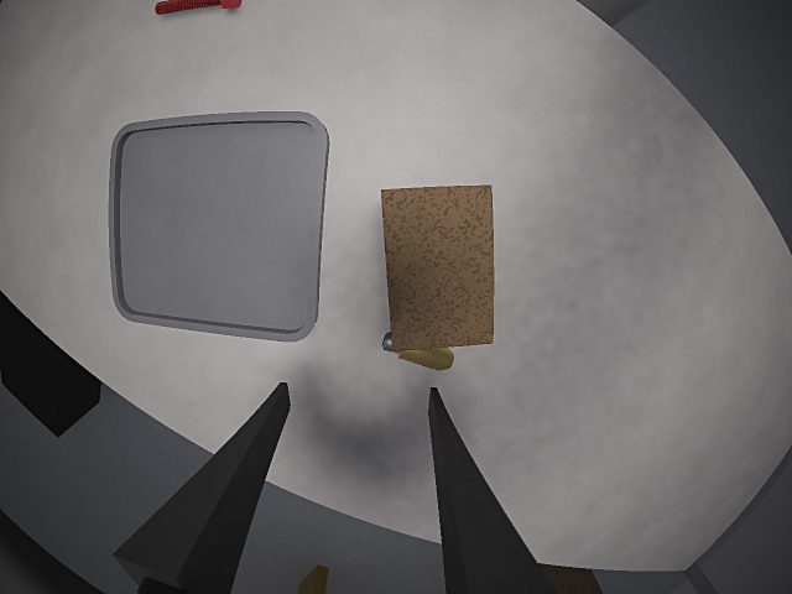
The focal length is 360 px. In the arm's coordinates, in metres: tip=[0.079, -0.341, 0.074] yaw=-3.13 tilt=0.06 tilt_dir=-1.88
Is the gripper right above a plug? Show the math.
Plug: at (423, 357)
Where the gripper would land: (368, 322)
Gap right in the picture ≈ 0.040 m
Gap up in the picture ≈ -0.018 m
Picture right, in the arm's axes = (cos(yaw), sin(yaw)) = (cos(-3.13), sin(-3.13)) = (-1.000, -0.012)
Picture up, in the arm's axes = (-sin(yaw), cos(yaw)) = (0.012, -1.000)
Move = gap right · picture right + gap up · picture up = 0.040 · (-1.000, -0.012) + (-0.018) · (0.012, -1.000) = (-0.040, 0.018) m
Goal = tip + move = (0.079, -0.341) + (-0.040, 0.018) = (0.039, -0.323) m
Length of the move = √((-0.040)² + 0.018²) = 0.044 m
Lined up (within 0.02 m)? 0.044 ≥ 0.02, so no
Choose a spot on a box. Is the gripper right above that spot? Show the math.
Box: at (439, 265)
Where the gripper would land: (368, 322)
Gap right in the picture ≈ 0.037 m
Gap up in the picture ≈ 0.062 m
Picture right, in the arm's axes = (cos(yaw), sin(yaw)) = (cos(-3.13), sin(-3.13)) = (-1.000, -0.012)
Picture up, in the arm's axes = (-sin(yaw), cos(yaw)) = (0.012, -1.000)
Move = gap right · picture right + gap up · picture up = 0.037 · (-1.000, -0.012) + 0.062 · (0.012, -1.000) = (-0.036, -0.062) m
Goal = tip + move = (0.079, -0.341) + (-0.036, -0.062) = (0.043, -0.403) m
Length of the move = √((-0.036)² + (-0.062)²) = 0.072 m
Lined up (within 0.02 m)? 0.072 ≥ 0.02, so no
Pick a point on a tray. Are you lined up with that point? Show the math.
Tray: at (219, 223)
Where the gripper would land: (368, 322)
Gap right in the picture ≈ -0.113 m
Gap up in the picture ≈ 0.076 m
Picture right, in the arm's axes = (cos(yaw), sin(yaw)) = (cos(-3.13), sin(-3.13)) = (-1.000, -0.012)
Picture up, in the arm's axes = (-sin(yaw), cos(yaw)) = (0.012, -1.000)
Move = gap right · picture right + gap up · picture up = -0.113 · (-1.000, -0.012) + 0.076 · (0.012, -1.000) = (0.114, -0.075) m
Goal = tip + move = (0.079, -0.341) + (0.114, -0.075) = (0.193, -0.416) m
Length of the move = √(0.114² + (-0.075)²) = 0.136 m
Lined up (within 0.02 m)? 0.136 ≥ 0.02, so no
